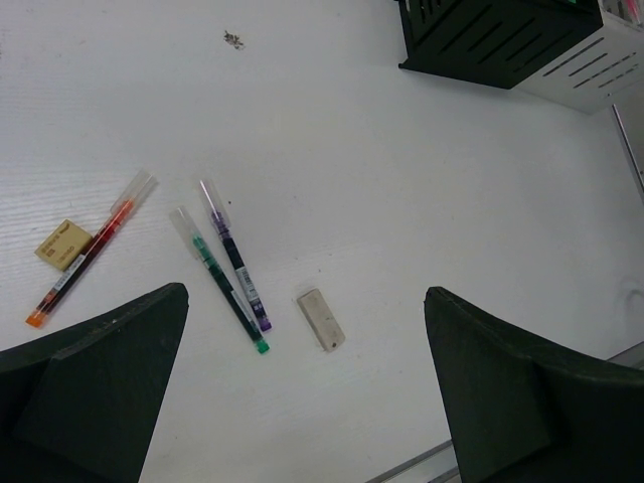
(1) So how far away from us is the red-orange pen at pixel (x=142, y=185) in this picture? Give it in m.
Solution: 0.324 m
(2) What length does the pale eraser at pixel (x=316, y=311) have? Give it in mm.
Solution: 54 mm
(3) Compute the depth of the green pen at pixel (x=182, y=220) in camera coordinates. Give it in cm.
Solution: 33.1 cm
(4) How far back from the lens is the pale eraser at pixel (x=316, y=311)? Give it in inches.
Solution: 13.8 in
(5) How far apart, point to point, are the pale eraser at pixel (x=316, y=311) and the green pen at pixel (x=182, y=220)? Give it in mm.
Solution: 139 mm
